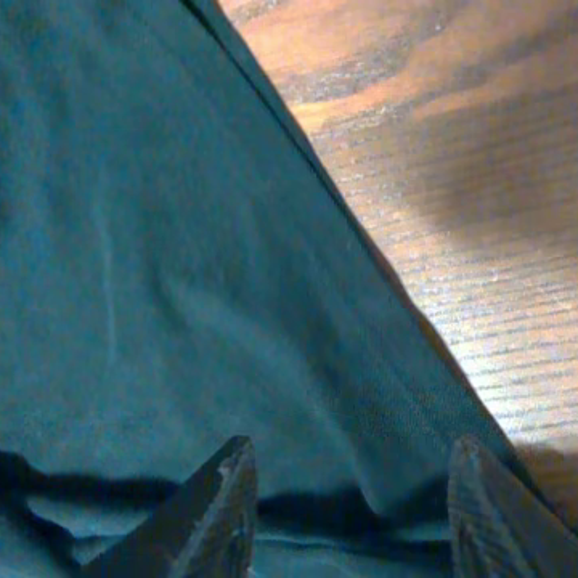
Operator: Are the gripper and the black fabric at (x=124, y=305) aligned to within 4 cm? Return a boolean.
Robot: false
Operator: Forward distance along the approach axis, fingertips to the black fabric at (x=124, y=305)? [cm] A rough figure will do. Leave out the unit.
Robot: 11
